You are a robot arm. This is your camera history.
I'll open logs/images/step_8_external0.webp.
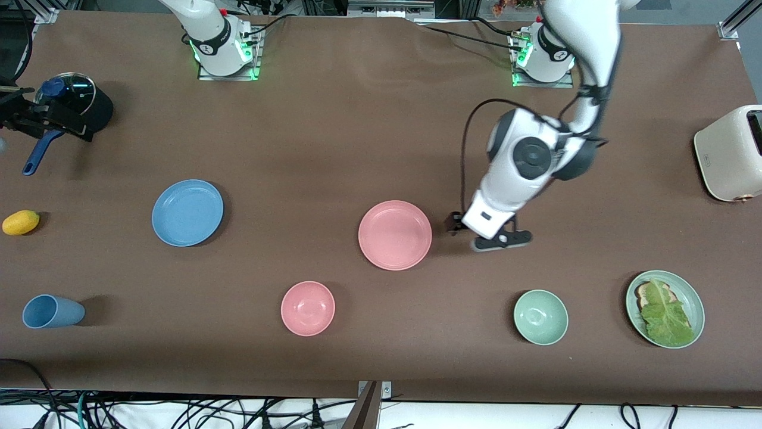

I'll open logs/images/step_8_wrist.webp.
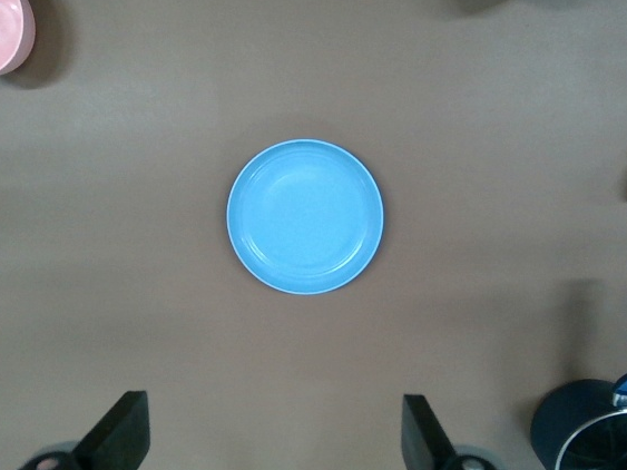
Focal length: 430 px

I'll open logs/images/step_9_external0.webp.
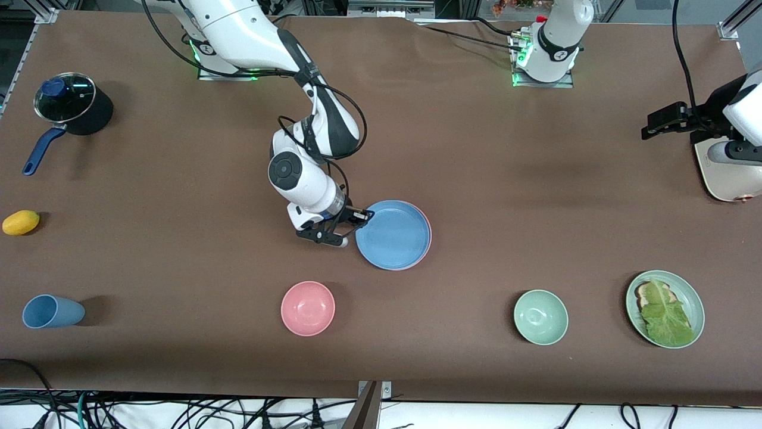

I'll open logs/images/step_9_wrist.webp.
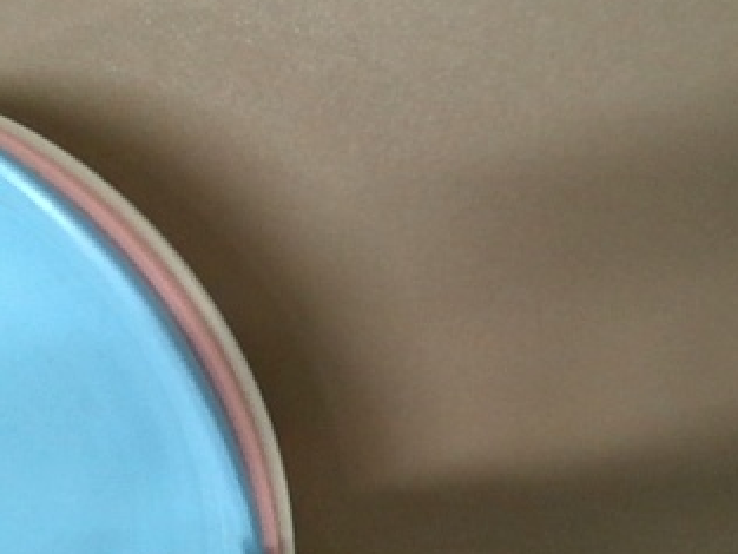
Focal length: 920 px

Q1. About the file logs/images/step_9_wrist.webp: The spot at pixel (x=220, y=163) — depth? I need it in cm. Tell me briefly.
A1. 20.7 cm or so.

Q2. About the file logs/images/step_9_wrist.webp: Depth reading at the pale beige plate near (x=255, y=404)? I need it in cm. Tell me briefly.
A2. Approximately 18.7 cm.

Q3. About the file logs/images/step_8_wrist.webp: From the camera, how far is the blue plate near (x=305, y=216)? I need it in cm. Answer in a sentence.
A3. The camera is 57.0 cm from the blue plate near (x=305, y=216).

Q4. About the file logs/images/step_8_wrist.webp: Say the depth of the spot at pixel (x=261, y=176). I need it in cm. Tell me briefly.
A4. Roughly 55.8 cm.

